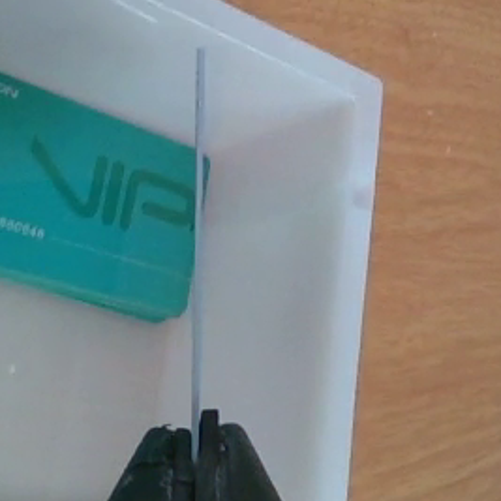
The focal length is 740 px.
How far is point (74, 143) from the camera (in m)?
0.216
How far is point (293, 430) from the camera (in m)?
0.179
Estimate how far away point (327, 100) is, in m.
0.196
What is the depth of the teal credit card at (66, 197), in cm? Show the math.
True size ≈ 5.5 cm
Endpoints: (41, 287), (92, 108)
Apparent size = √((92 - 41)² + (287 - 108)²) = 186 px
Depth = focal length × true size / apparent size = 740 × 5.5 / 186 = 21.9 cm
